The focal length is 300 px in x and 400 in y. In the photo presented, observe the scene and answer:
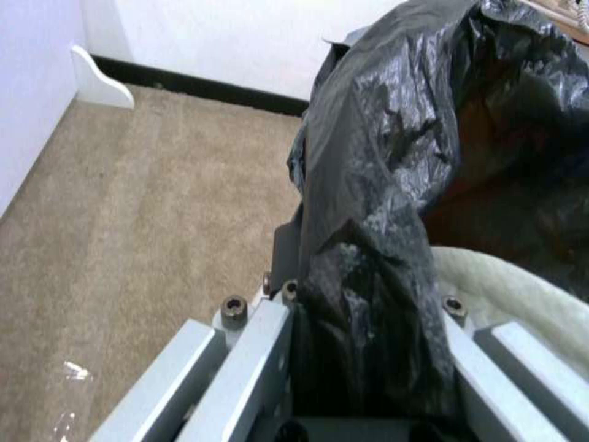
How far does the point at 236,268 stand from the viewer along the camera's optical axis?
598 mm

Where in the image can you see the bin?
[392, 153]

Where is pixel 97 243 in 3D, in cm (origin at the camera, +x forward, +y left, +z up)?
(54.5, 36.3, -3.3)

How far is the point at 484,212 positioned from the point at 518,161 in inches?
1.14

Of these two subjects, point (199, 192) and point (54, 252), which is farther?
point (199, 192)

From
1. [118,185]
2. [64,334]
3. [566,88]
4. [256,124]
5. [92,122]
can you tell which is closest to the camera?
[566,88]

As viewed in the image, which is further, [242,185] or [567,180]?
[242,185]

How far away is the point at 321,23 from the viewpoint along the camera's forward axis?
91.8cm

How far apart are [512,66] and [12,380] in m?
0.59

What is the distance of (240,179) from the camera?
0.77 metres

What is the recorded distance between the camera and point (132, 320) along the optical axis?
480mm

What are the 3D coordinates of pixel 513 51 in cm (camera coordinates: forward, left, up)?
(15.6, -11.5, 6.6)

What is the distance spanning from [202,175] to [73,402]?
439mm

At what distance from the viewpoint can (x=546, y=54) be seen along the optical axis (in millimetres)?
156

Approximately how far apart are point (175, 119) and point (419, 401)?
0.89m

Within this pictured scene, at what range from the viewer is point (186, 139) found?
0.80 meters

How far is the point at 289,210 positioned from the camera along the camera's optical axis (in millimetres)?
746

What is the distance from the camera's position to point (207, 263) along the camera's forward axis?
0.58 meters
